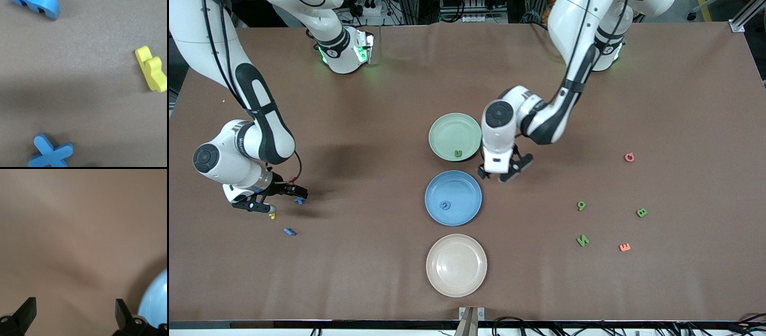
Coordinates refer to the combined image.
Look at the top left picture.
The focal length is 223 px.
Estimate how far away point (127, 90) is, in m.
0.17
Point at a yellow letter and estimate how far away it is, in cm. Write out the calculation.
Location: (152, 69)
Edges: (142, 46), (162, 92)
Span in pixels = √((162 - 142)² + (92 - 46)²) = 50 px
Actual span ≈ 3.6 cm
Distance from the camera = focal length × actual span / span in pixels = 223 × 3.6 / 50 = 16.1 cm
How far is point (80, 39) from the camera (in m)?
0.17
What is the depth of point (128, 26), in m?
0.17
